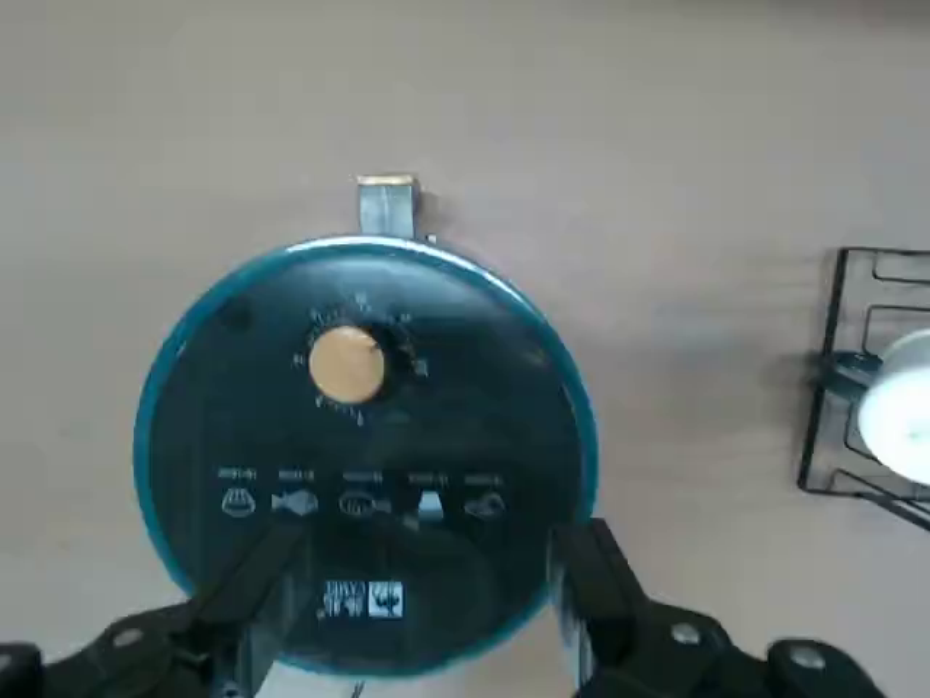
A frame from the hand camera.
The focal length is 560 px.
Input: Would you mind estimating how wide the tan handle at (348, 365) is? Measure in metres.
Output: 0.030 m
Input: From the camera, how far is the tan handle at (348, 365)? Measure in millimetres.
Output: 223 mm
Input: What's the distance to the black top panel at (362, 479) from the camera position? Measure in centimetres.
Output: 25.0 cm
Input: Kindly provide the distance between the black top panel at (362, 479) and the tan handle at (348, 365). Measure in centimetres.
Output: 5.8 cm
